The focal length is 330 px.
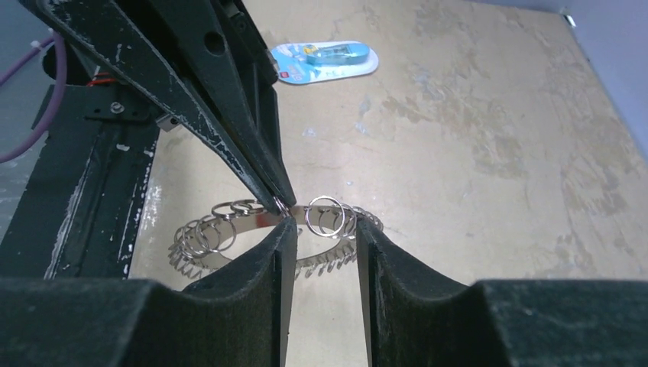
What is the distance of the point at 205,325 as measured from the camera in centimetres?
4.7

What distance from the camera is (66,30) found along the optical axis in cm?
12.0

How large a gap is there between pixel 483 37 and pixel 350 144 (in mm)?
363

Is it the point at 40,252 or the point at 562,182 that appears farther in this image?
the point at 562,182

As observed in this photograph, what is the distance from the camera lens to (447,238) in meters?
0.39

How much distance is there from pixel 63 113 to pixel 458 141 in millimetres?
488

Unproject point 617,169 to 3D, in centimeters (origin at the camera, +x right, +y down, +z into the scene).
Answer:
(43.0, -2.9, 49.0)

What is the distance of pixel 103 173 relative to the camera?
350 mm

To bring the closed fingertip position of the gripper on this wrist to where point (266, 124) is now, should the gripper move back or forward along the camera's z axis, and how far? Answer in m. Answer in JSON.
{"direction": "forward", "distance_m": 0.037}

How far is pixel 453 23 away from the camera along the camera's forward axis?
0.59 m

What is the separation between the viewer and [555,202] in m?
0.44

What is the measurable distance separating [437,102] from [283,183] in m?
0.40

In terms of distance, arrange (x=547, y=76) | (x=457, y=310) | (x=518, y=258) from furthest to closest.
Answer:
(x=547, y=76) > (x=518, y=258) > (x=457, y=310)

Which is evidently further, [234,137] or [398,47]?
[398,47]

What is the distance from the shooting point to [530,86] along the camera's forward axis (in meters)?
0.54

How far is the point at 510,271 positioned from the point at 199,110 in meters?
0.38

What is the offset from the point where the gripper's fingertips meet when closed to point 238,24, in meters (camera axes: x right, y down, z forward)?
(-0.045, -0.098, 0.016)

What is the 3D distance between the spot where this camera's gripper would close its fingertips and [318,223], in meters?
0.02

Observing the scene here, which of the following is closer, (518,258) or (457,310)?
(457,310)

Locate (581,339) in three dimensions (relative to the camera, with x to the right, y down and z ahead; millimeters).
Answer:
(23, 14, 30)

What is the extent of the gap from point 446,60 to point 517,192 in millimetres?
244

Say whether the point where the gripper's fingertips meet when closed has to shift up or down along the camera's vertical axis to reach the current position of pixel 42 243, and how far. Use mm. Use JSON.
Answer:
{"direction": "down", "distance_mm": 36}

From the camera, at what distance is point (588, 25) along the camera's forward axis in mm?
657

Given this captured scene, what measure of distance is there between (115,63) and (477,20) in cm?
65.2

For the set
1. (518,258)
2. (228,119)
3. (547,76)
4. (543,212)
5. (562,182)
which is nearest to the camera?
(228,119)

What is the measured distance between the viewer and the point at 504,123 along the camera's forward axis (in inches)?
19.43

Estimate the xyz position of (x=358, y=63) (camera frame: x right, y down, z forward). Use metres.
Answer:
(0.041, -0.187, 0.492)
